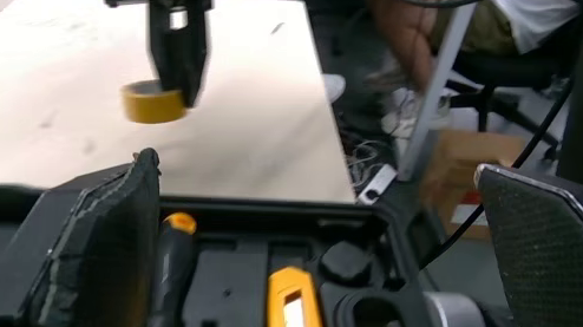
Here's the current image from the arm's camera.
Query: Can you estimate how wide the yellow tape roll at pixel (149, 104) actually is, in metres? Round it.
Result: 0.04 metres.
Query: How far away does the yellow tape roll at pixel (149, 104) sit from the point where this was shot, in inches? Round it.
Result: 13 inches.
